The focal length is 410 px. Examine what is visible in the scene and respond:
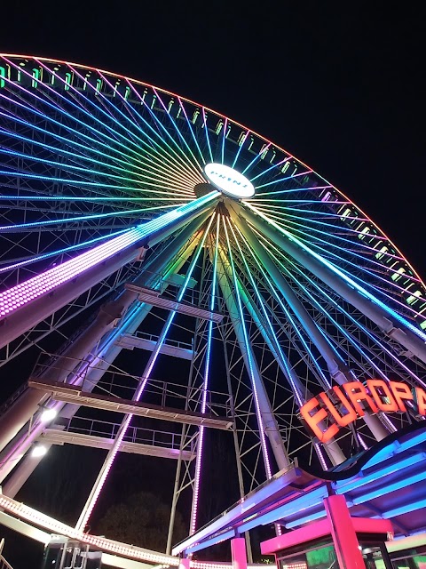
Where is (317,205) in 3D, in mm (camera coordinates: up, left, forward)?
(3956, -5253, 20484)

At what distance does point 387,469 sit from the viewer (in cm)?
630

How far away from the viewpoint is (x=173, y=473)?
29422mm

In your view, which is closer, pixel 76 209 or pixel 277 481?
pixel 277 481

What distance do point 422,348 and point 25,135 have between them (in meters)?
15.7

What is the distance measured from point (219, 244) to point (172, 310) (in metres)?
5.35

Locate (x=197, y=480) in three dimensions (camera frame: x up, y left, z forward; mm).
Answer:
(-6135, 487, 12750)

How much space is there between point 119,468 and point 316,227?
21232 millimetres

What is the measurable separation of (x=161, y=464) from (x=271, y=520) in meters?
23.4

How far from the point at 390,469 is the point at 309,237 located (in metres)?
13.2

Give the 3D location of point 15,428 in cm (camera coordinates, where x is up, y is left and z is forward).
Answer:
(-353, 484, 996)

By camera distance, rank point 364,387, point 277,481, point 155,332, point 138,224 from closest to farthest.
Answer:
point 277,481 < point 364,387 < point 138,224 < point 155,332

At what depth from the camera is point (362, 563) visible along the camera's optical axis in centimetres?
541

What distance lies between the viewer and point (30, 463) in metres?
12.3

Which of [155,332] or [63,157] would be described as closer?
[63,157]

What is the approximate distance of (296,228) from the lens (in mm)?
18234

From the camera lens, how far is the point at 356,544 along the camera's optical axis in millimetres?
5531

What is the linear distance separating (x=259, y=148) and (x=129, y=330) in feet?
37.9

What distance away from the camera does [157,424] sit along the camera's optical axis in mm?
29906

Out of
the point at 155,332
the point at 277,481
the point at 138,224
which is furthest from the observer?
the point at 155,332

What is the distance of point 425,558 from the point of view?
6.40m

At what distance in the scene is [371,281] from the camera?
18.4m

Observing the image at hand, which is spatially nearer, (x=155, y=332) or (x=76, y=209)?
(x=76, y=209)
